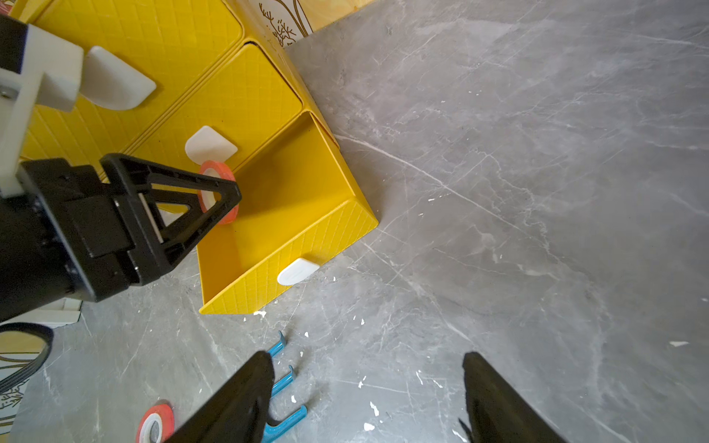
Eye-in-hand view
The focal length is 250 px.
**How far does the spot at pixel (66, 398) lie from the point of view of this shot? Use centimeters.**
37.9 centimeters

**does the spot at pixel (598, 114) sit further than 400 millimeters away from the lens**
no

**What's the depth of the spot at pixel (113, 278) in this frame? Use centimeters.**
12.4 centimeters

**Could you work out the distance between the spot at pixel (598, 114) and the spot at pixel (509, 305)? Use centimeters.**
17.6 centimeters

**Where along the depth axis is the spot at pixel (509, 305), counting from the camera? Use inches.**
7.8 inches

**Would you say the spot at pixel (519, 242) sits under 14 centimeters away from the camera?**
no

